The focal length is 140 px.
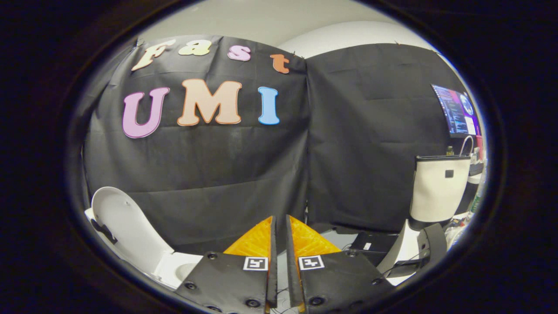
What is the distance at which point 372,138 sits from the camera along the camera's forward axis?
0.753 meters

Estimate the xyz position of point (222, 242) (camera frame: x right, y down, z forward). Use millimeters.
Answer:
(-360, 543, 672)

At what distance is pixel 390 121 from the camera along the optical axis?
2.151ft

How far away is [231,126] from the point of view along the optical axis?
0.695 meters

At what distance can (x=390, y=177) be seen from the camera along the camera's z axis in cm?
69.3

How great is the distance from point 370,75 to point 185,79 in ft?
3.823

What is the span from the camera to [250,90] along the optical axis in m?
0.731

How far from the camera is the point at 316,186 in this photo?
41.64 inches

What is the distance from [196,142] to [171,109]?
0.818 ft

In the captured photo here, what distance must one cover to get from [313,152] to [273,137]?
1.179 feet

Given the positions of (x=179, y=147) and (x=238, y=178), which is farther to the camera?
(x=238, y=178)

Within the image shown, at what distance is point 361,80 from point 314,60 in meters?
0.525

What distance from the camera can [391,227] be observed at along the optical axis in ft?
2.202

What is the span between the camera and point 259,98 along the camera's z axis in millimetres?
771

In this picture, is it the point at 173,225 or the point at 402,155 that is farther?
the point at 402,155

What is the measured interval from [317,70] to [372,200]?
123.1cm

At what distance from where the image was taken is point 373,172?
76.7cm

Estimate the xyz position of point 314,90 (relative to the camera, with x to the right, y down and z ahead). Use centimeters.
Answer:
(25.4, -66.8, 99.4)

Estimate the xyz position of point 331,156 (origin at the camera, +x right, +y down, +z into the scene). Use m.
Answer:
(0.341, -0.053, 0.962)

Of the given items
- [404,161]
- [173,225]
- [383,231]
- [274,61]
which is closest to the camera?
[173,225]

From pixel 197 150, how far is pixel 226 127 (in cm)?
20.0

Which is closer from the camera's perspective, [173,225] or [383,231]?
[173,225]

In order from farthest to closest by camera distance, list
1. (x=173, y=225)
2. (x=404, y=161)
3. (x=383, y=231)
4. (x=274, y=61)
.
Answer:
(x=274, y=61), (x=383, y=231), (x=404, y=161), (x=173, y=225)
